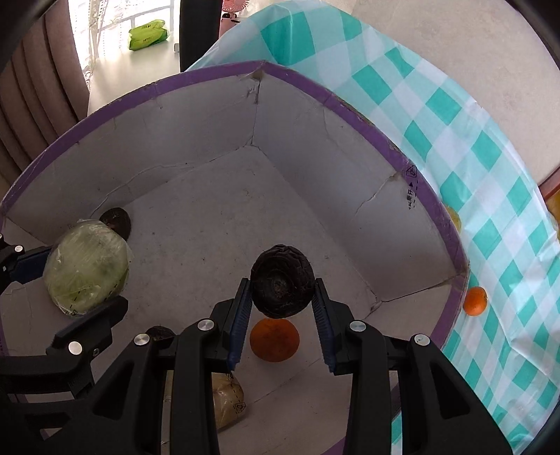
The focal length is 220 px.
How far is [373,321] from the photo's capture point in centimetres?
17.2

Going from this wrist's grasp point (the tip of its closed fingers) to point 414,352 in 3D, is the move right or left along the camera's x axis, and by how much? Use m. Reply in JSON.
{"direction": "right", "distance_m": 0.046}

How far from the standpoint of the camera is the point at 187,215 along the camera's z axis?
20.4cm

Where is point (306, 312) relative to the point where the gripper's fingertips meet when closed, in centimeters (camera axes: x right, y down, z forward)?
(2.1, 3.6, 5.6)

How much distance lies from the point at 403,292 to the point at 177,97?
0.259 m

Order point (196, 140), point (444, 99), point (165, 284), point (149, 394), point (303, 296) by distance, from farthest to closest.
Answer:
point (444, 99) → point (196, 140) → point (165, 284) → point (303, 296) → point (149, 394)

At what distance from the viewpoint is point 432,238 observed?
0.124m

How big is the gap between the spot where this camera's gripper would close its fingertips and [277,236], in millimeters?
88

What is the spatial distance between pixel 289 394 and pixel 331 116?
23.9cm

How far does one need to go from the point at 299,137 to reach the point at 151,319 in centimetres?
21.8

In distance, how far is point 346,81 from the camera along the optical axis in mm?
227

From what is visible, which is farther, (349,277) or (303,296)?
(349,277)

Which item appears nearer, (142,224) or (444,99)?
(142,224)

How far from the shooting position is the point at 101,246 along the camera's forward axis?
0.086 m

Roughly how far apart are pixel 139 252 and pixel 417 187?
24.6cm

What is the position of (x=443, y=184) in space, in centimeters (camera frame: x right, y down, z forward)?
(27.5, -8.1, 28.5)

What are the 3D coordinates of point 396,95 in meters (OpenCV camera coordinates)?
(0.182, -0.217, 0.255)

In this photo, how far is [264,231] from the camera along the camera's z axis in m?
0.211

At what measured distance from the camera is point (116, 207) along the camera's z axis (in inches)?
7.33

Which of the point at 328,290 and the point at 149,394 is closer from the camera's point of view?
the point at 149,394

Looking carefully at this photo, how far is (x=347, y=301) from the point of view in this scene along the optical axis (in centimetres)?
19.4

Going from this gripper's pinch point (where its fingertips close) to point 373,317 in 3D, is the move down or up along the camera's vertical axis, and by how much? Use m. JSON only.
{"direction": "down", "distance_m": 0.044}

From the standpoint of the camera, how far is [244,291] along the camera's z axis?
106mm

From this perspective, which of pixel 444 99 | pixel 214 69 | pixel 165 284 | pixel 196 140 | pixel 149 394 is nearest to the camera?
pixel 149 394

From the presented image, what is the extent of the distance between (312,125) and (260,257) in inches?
5.00

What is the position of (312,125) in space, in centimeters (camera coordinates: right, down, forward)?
(2.7, -9.4, 17.2)

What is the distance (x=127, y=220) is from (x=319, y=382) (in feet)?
0.787
